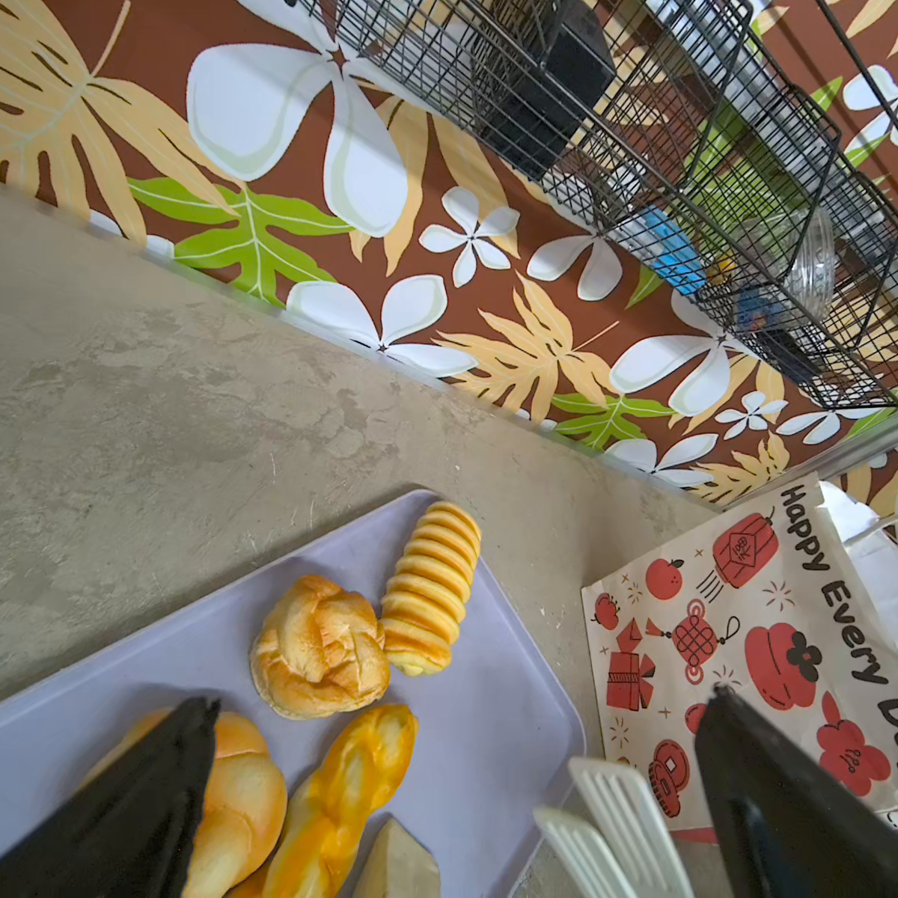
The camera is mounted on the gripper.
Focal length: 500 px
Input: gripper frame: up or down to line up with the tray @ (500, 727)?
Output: down
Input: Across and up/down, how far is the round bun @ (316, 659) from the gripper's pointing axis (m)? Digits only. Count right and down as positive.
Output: (-0.095, 0.167)
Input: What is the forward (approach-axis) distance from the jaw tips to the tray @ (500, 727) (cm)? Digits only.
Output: 20.8
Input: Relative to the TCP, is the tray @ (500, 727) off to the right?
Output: yes
